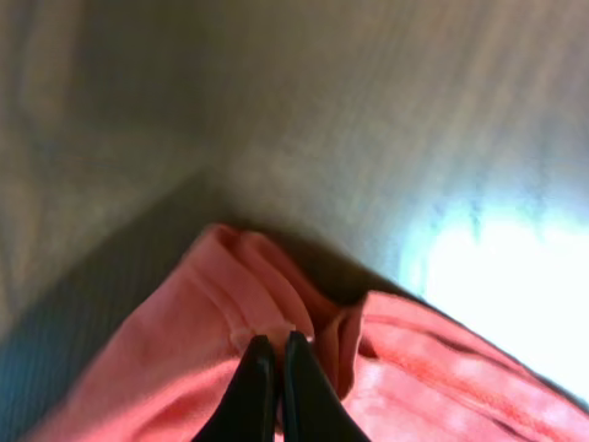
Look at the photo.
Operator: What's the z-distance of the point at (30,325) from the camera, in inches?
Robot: 6.6 inches
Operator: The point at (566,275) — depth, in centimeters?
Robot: 14.2 centimeters
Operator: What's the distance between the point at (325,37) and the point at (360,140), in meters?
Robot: 0.034 meters
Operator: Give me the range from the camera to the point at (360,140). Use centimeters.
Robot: 13.2 centimeters
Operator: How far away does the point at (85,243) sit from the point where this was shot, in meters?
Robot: 0.153 meters
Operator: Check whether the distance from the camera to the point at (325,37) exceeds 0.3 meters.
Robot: No
